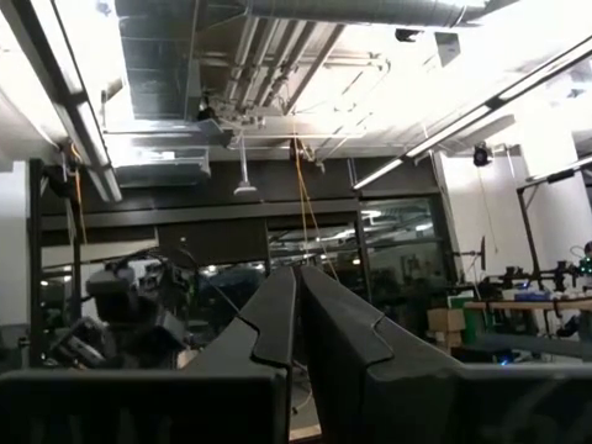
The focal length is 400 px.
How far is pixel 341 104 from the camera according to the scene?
4031mm

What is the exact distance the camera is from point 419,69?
3640 mm

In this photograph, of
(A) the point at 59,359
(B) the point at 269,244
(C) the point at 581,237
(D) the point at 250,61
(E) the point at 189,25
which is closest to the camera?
(A) the point at 59,359

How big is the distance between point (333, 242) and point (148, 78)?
3247 millimetres

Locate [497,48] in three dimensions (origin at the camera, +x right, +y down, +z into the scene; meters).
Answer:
(1.563, -1.349, 3.193)

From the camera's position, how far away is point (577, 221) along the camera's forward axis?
159.70 inches

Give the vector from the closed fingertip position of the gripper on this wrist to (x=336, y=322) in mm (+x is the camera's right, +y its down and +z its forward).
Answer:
(5, 1, -36)

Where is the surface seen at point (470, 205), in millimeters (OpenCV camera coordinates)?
(2193, -213, 5213)

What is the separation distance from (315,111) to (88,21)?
7.517 feet

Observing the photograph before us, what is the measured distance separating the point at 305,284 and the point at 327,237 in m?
5.102

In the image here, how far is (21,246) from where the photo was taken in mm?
3514

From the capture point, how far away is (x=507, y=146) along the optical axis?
5173 mm

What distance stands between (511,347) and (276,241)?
2.700m

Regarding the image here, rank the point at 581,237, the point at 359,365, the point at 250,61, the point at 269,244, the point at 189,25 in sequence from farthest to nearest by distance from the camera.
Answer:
the point at 269,244 > the point at 581,237 > the point at 250,61 > the point at 189,25 > the point at 359,365

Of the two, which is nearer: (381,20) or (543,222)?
(381,20)

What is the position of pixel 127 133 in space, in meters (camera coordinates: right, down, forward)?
(-1.485, -0.778, 3.401)

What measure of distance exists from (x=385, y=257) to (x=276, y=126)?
7.493ft

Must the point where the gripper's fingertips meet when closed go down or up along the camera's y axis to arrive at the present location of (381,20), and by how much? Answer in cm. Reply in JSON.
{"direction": "up", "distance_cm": 116.6}

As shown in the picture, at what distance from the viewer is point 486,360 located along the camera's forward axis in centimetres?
336.8

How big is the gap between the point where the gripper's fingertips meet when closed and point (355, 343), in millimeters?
44

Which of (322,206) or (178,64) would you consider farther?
(322,206)

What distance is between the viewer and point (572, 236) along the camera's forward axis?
158.57 inches

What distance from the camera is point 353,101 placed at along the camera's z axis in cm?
403.6

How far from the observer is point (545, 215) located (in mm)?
4084

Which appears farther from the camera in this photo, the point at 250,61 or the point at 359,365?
the point at 250,61

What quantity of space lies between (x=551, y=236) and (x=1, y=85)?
493.4 centimetres

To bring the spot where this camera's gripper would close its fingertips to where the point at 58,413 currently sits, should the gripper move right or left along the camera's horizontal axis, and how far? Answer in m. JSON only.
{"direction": "left", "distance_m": 0.023}
